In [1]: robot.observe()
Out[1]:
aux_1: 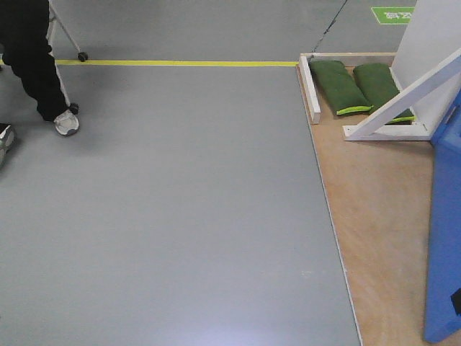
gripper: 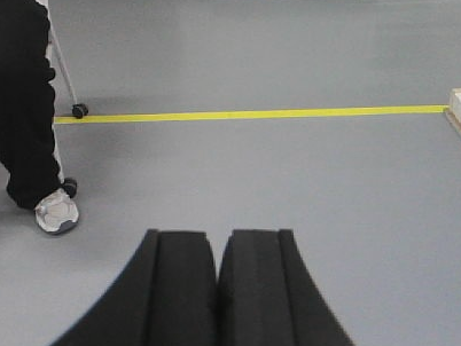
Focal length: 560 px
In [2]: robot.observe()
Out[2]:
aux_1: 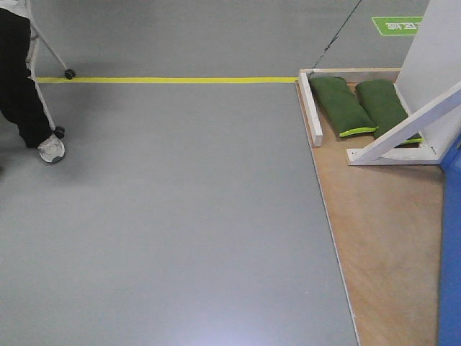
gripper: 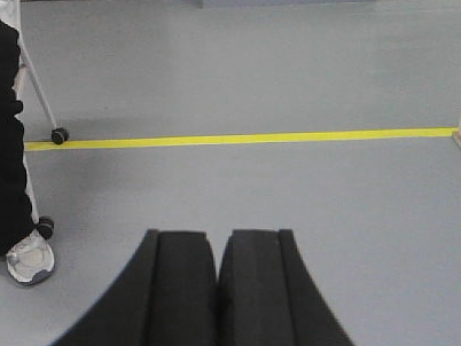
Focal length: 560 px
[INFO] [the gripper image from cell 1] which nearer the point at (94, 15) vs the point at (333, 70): point at (333, 70)
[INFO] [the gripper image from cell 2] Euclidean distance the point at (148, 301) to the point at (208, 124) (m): 1.9
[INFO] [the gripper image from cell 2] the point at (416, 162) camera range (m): 1.7
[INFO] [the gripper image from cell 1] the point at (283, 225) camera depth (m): 1.5
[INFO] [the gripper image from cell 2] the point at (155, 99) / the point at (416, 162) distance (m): 1.0
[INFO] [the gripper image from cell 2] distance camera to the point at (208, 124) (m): 2.0
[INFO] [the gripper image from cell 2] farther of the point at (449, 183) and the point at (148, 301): point at (449, 183)
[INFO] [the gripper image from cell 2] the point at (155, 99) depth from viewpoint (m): 2.2
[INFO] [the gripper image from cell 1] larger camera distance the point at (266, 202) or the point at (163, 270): point at (266, 202)
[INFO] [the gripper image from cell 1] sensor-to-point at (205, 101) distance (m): 2.1
